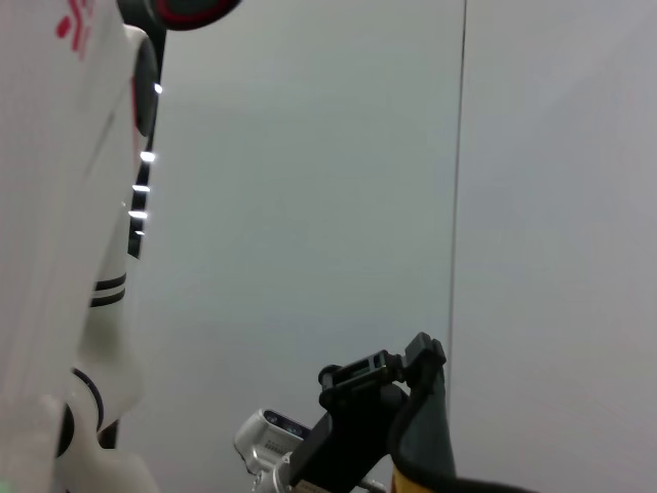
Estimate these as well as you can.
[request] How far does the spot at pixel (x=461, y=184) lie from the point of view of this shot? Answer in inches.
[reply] ~33.9 in
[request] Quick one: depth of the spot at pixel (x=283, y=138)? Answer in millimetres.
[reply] ~857 mm
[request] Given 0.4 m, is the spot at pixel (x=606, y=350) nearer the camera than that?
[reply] No
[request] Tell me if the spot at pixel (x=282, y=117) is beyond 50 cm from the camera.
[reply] Yes
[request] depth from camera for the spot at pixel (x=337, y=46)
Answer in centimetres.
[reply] ~87.7 cm
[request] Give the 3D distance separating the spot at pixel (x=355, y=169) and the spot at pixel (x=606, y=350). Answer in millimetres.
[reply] ~412 mm
